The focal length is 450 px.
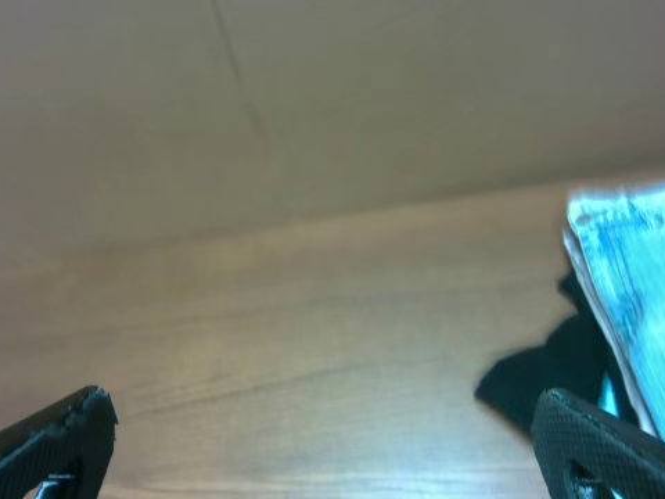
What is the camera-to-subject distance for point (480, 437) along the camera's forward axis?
1.444 feet

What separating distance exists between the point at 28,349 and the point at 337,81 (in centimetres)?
56.7

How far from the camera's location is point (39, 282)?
28.69 inches

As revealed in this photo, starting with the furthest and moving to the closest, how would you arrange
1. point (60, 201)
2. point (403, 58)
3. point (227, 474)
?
point (60, 201) > point (403, 58) > point (227, 474)

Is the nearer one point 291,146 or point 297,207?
point 291,146

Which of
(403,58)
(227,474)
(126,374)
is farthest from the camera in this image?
(126,374)

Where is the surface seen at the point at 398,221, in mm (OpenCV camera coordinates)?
(97, -42, 667)

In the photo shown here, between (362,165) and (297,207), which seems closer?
(362,165)

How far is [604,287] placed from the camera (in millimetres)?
456

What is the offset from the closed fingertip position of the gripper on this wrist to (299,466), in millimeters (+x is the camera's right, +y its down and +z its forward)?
(-31, 185, 358)

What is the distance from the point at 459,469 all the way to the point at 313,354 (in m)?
0.20

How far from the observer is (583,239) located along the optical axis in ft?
1.64

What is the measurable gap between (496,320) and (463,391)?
0.321 ft

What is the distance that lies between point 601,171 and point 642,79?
0.456 ft

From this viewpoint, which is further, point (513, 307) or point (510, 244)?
point (510, 244)

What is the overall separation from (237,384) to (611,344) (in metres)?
0.40

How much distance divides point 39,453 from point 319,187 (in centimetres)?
60.3

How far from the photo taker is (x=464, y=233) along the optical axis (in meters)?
0.62

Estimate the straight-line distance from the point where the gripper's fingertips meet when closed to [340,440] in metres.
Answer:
0.40

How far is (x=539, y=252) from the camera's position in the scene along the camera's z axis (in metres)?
0.58

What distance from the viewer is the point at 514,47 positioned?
51.5 centimetres

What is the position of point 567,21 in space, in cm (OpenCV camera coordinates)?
(26.0, -25.2, 49.7)

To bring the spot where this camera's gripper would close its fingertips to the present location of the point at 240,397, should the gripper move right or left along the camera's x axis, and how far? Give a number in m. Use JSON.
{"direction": "left", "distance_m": 0.104}

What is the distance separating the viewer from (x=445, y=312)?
544mm

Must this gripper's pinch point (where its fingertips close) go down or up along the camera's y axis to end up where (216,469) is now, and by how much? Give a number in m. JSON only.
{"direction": "down", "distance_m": 0.195}

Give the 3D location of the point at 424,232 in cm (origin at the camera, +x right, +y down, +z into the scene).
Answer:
(13.0, -2.5, 64.1)

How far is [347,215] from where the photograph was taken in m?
0.69
